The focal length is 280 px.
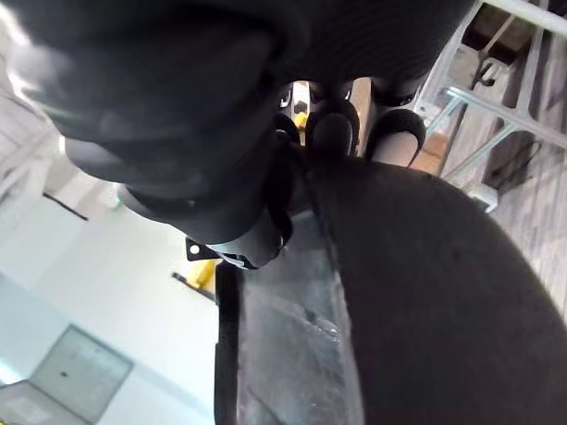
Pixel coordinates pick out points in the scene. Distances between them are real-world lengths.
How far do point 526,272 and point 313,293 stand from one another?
64mm

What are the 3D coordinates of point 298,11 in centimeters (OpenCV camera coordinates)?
(0.2, -3.3, 4.7)

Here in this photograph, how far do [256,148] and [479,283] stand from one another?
6.1 centimetres

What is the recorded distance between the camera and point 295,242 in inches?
3.88

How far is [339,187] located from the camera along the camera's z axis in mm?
74

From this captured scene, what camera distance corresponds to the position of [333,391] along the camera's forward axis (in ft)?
0.350

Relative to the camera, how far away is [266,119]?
0.067 m

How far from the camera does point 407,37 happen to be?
0.063 meters

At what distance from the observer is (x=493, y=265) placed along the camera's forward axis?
0.215 ft

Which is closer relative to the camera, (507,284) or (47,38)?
(47,38)

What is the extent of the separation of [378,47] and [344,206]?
0.117ft

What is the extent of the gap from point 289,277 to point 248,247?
0.101ft

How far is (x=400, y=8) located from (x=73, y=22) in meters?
0.055

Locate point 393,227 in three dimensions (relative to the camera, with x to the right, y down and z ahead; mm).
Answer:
(26, 4, 68)

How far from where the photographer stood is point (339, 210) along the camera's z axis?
2.68 inches

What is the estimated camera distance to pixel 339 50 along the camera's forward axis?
6.2 centimetres

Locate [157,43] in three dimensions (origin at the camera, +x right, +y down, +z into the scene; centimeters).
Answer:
(-1.8, -2.5, 4.1)

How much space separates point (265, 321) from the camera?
160mm

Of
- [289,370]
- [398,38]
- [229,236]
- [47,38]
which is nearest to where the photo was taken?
[47,38]

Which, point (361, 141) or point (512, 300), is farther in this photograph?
point (361, 141)

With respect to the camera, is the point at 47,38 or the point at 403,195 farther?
the point at 403,195

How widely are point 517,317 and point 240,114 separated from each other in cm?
7.6

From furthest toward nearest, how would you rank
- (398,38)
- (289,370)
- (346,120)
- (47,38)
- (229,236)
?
1. (289,370)
2. (346,120)
3. (229,236)
4. (398,38)
5. (47,38)
